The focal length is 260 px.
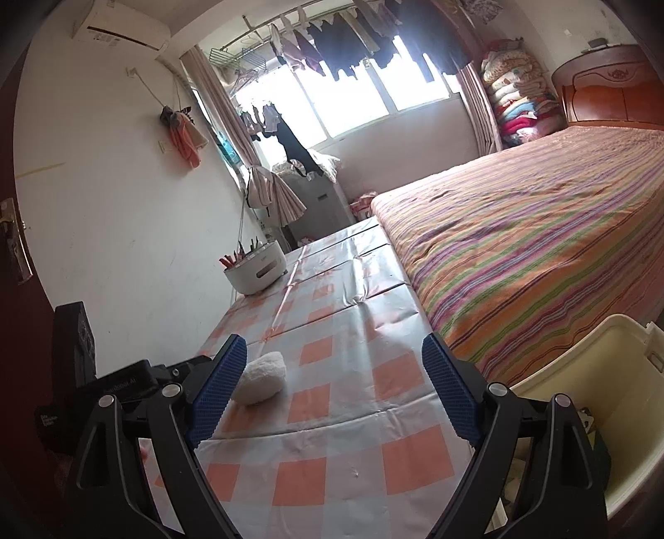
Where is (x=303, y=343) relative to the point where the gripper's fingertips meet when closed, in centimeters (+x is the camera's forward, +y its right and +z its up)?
(26.1, -5.1, -7.7)

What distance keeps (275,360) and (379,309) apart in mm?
171

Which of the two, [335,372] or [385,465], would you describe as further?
[335,372]

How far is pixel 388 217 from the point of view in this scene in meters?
0.901

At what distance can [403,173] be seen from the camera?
254.3 cm

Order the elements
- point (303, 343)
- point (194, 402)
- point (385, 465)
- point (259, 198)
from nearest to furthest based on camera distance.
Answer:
point (194, 402), point (385, 465), point (303, 343), point (259, 198)

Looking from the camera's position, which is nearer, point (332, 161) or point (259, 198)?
point (259, 198)

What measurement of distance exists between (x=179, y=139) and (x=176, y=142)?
2.5cm

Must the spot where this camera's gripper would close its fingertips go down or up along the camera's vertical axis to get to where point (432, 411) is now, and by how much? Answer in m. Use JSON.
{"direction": "down", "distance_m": 0.083}

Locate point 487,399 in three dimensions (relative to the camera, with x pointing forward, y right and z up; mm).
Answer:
(64, 49, -41)

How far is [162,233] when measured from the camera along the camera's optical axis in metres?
0.859

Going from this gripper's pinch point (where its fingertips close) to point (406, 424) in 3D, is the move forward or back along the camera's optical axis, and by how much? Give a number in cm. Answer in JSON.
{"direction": "forward", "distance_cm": 5.4}

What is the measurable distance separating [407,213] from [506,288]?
1.920 feet

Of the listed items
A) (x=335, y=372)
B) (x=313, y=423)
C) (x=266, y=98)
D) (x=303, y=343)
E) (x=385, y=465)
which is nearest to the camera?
(x=385, y=465)

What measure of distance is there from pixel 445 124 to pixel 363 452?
3021 millimetres

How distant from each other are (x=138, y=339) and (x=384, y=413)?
770mm

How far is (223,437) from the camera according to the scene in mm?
247

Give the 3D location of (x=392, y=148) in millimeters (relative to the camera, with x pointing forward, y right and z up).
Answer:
(2463, 622, 1313)

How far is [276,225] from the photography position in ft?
6.296

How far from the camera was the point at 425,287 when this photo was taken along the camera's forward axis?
0.387 metres

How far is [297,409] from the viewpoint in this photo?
25.9 cm

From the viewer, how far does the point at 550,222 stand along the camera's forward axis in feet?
1.031

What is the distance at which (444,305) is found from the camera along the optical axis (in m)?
0.329

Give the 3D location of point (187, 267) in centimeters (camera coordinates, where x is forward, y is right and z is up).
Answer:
(95.3, -62.2, 1.7)

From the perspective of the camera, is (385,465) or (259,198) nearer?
(385,465)

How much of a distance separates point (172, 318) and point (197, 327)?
12.8 centimetres

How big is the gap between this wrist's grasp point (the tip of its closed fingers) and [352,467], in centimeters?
13.0
